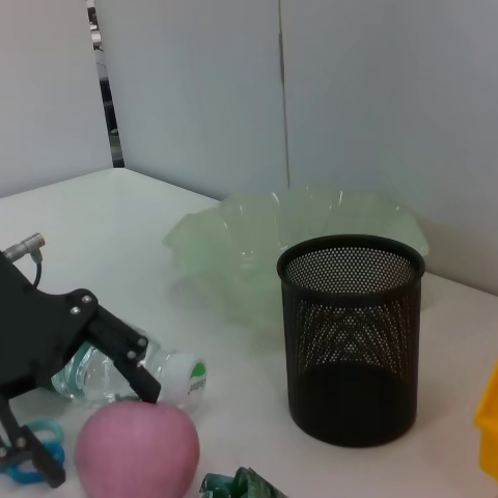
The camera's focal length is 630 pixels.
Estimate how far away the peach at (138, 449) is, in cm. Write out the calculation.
Actual size ≈ 6.8 cm
Endpoints: (76, 449), (199, 449)
Size in pixels = 199 - 76 = 123 px
Depth = focal length · actual size / size in pixels = 630 · 6.8 / 123 = 34.8 cm
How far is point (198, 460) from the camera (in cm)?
35.5
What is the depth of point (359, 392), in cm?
36.0
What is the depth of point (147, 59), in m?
0.858
